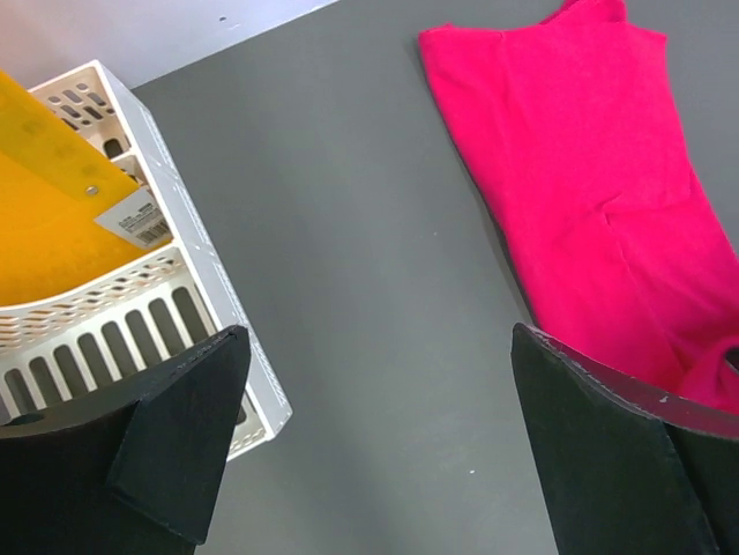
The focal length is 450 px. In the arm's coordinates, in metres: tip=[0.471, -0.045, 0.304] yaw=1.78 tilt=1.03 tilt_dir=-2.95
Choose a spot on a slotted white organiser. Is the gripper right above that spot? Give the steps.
Slotted white organiser: at (67, 343)
Spot straight below the gripper: (374, 346)
Offset right in the image ≈ -0.282 m
Offset up in the image ≈ 0.002 m
Image right, in the arm's axes = (cos(yaw), sin(yaw)) = (cos(1.78), sin(1.78)) = (-0.208, 0.978)
Image up, in the arm's axes = (-sin(yaw), cos(yaw)) = (-0.978, -0.208)
Move = offset right · image right + offset up · image up = -0.282 · (-0.208, 0.978) + 0.002 · (-0.978, -0.208) = (0.057, -0.276) m
New position = tip + move = (0.471, -0.045) + (0.057, -0.276) = (0.528, -0.321) m
Length of the move = √(0.057² + (-0.276)²) = 0.282 m
Lined up (within 0.02 m)? 0.282 ≥ 0.02, so no
